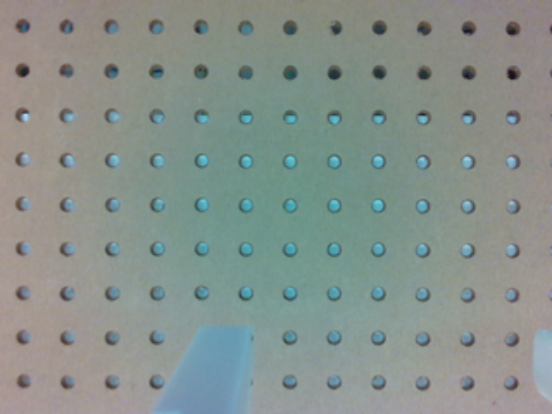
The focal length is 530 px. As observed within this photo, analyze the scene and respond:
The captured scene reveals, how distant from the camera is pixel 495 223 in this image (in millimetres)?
305

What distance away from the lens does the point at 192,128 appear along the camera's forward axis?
0.305 metres

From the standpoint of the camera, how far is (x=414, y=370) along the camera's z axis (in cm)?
30.7

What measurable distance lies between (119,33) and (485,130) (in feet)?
0.707

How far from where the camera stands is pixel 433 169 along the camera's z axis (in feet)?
1.000

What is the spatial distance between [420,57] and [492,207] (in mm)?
95

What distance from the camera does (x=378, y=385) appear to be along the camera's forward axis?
0.310 m

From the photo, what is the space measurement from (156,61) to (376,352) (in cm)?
21.0

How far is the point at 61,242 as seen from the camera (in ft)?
1.006

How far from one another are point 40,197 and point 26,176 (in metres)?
0.014

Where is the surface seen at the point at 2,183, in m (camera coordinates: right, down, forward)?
(-0.157, -0.013, 0.306)

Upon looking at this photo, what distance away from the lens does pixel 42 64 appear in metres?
0.304

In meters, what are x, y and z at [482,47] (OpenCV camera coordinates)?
(0.116, -0.090, 0.303)

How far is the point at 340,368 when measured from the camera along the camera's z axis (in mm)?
307

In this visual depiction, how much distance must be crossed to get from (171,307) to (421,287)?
0.145 metres

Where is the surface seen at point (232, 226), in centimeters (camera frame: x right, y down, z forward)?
(-2.6, 1.2, 30.6)

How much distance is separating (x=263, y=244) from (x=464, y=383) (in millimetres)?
143

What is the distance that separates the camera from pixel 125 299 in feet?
1.006
